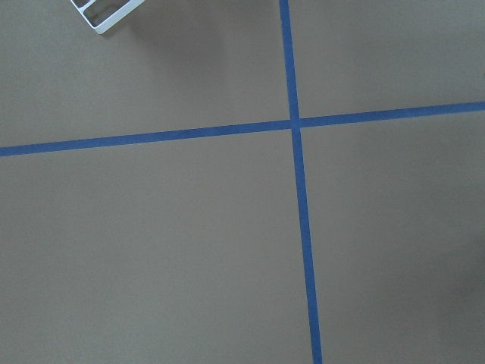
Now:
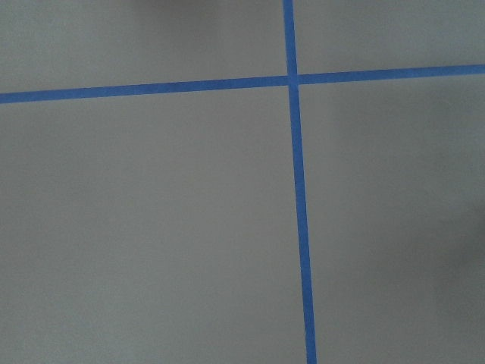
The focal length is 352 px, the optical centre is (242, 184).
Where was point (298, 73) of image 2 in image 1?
[300, 117]
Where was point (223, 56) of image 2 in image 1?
[230, 104]
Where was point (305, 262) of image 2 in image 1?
[311, 295]
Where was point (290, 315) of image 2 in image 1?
[298, 345]
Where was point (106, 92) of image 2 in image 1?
[125, 140]
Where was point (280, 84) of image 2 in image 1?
[284, 128]
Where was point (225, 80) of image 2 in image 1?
[232, 125]
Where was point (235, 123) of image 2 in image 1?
[242, 165]
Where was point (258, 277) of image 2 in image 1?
[266, 309]
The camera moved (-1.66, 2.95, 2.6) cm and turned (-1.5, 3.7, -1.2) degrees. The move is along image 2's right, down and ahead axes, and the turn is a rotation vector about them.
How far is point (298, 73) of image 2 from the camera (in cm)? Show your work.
Match in image 1: (300, 117)
Lens distortion: small
Corrected for the turn = (300, 117) rotated by (1.5, -3.7, 1.2) degrees = (279, 109)
Shift in y = 109 − 73 = 36 px
Pixels from centre = 109 − 184 = -75 px
Depth = (focal length × move down − pixels from centre × move ahead) ÷ shift = (352 × 2.95 − (-75) × 2.6) ÷ 36 = (1038.4 − (-195)) ÷ 36 = 1233.4 ÷ 36 = 34.3 cm
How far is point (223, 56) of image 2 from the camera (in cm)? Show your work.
Match in image 1: (230, 104)
Lens distortion: small
Corrected for the turn = (230, 104) rotated by (1.5, -3.7, 1.2) degrees = (209, 93)
Shift in y = 93 − 56 = 37 px
Pixels from centre = 93 − 184 = -91 px
Depth = (focal length × move down − pixels from centre × move ahead) ÷ shift = (352 × 2.95 − (-91) × 2.6) ÷ 37 = (1038.4 − (-236.6)) ÷ 37 = 1275 ÷ 37 = 34.5 cm
